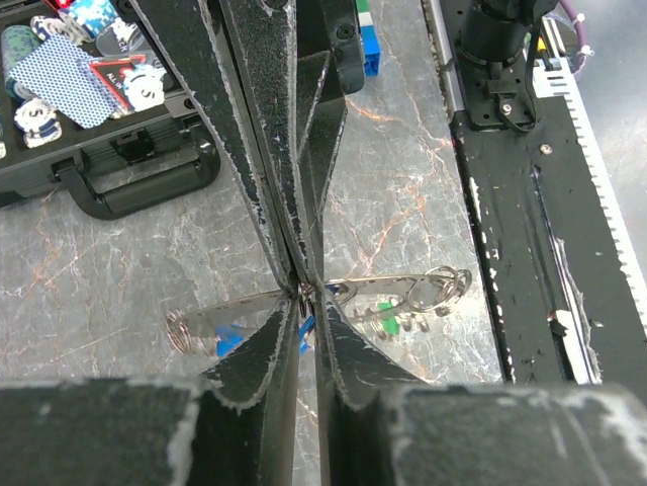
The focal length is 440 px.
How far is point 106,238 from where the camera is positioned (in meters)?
0.408

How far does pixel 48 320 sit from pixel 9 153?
153 millimetres

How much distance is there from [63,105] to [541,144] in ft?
1.479

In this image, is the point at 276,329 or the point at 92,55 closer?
the point at 276,329

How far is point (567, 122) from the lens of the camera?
17.17 inches

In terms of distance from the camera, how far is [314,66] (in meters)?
0.144

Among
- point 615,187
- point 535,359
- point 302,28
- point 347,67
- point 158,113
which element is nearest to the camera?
point 302,28

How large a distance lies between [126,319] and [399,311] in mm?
239

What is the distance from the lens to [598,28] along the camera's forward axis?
48.0cm

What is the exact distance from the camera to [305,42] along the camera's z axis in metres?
0.142

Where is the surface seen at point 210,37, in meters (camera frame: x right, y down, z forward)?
(-0.028, -0.051, 0.108)

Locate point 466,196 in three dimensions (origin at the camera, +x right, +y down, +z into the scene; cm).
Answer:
(13.6, -4.4, 42.0)

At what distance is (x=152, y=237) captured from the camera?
407 millimetres

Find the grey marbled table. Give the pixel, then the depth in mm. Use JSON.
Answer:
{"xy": [27, 263], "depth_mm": 401}

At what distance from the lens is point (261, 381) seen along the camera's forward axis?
0.077m

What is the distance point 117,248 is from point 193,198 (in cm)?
8.4

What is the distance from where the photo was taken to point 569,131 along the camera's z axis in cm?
43.2

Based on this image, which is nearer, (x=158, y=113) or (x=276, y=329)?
(x=276, y=329)
